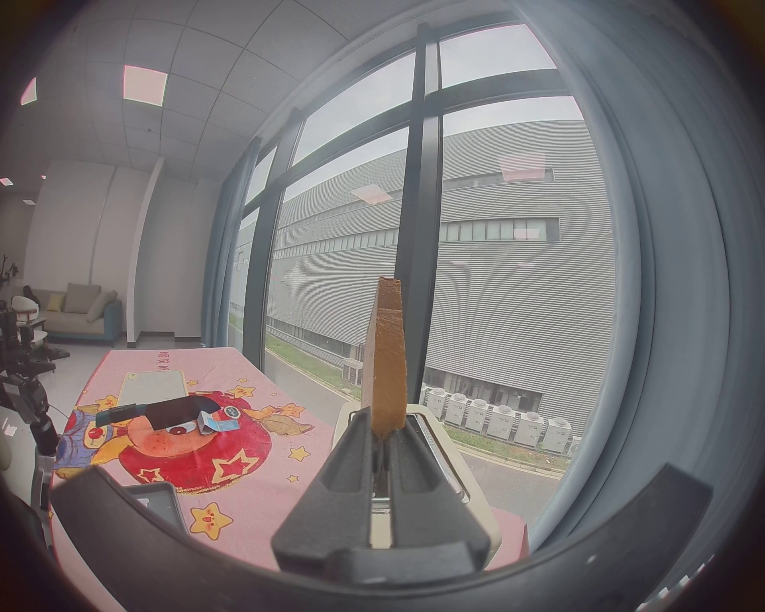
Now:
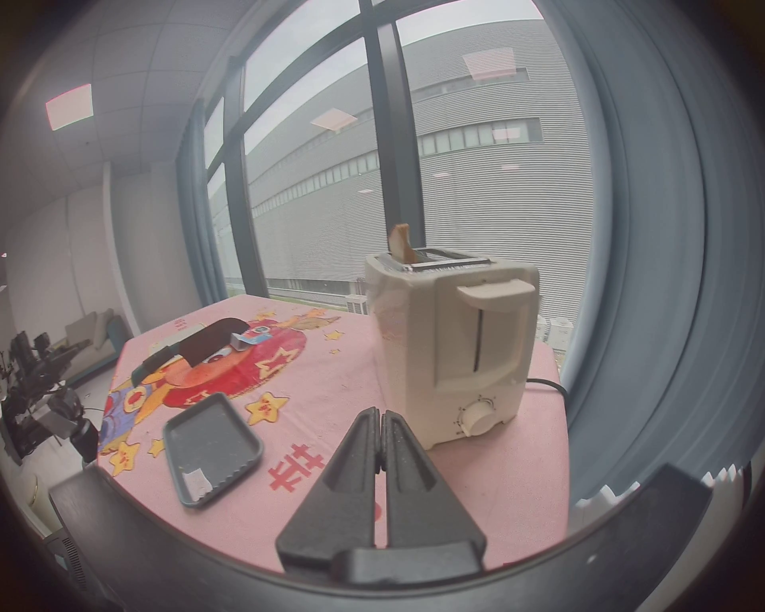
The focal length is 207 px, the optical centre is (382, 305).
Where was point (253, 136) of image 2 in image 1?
[294, 189]
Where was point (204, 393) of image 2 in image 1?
[157, 473]
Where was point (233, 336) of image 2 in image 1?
[201, 414]
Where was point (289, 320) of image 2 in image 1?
[263, 410]
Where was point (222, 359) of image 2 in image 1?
[184, 436]
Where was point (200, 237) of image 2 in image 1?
[219, 264]
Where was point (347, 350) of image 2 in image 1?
[306, 481]
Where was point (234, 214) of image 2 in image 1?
[255, 257]
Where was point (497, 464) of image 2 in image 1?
out of view
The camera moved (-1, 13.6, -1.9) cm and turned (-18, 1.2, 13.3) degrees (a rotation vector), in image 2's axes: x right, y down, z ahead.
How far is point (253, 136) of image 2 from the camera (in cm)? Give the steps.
Same point in image 1: (294, 189)
Lens distortion: too large to triangulate
Depth by eye ~ 113.3 cm
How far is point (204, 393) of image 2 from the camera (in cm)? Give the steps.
Same point in image 1: (157, 473)
Lens distortion: too large to triangulate
Depth by eye ~ 25.2 cm
